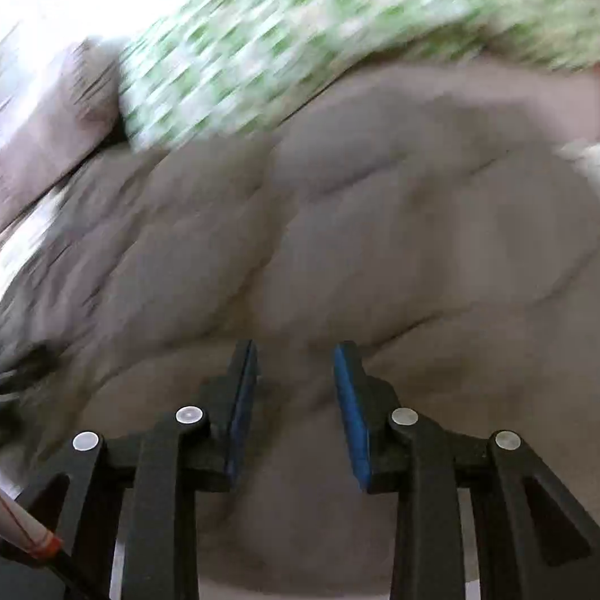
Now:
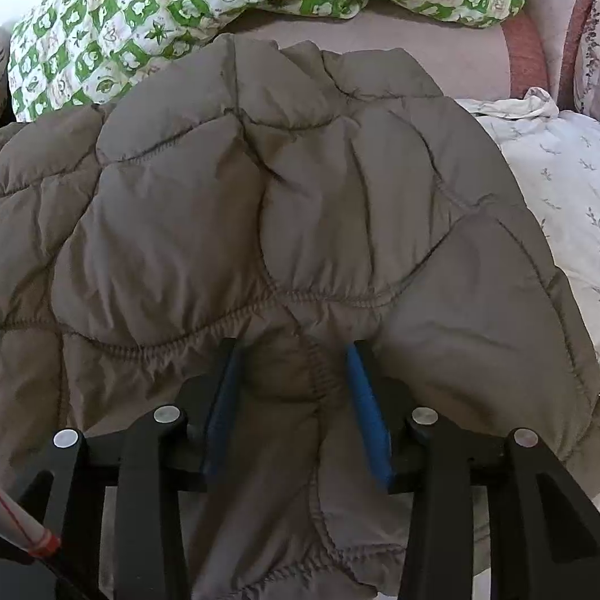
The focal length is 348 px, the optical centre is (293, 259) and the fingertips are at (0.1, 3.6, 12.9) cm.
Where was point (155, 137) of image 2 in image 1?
[341, 172]
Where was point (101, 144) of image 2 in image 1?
[279, 174]
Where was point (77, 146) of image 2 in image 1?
[251, 174]
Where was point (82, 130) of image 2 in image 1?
[252, 159]
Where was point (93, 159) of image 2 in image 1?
[274, 187]
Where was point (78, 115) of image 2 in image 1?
[240, 143]
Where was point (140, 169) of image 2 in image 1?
[333, 200]
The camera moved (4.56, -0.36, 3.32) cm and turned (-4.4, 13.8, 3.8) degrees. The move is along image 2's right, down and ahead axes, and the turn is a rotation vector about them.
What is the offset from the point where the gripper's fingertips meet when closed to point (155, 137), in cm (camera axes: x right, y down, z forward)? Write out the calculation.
Same point in image 1: (341, 172)
Lens distortion: too large to triangulate
Estimated depth ≈ 15.8 cm
Right of the camera ≈ -7.0 cm
Down from the camera ≈ -6.2 cm
Offset = (right, down, depth) - fingertips = (-7.0, -6.2, 15.8) - (0.1, 3.6, 12.9) = (-7.1, -9.8, 2.9) cm
Between the fingers? no
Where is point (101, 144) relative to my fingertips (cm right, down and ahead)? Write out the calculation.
Same point in image 1: (279, 174)
Lens distortion: too large to triangulate
Estimated depth ≈ 17.3 cm
Right of the camera ≈ -11.2 cm
Down from the camera ≈ -6.7 cm
Offset = (right, down, depth) - fingertips = (-11.2, -6.7, 17.3) - (0.1, 3.6, 12.9) = (-11.3, -10.3, 4.4) cm
Between the fingers? no
